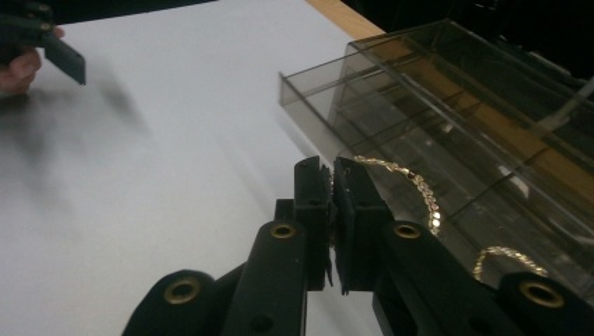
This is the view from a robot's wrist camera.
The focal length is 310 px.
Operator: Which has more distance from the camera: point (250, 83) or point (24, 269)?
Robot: point (250, 83)
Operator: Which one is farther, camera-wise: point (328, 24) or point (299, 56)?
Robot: point (328, 24)
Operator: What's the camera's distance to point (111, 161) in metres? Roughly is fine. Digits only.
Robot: 0.28
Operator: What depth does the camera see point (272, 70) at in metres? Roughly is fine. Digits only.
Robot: 0.39
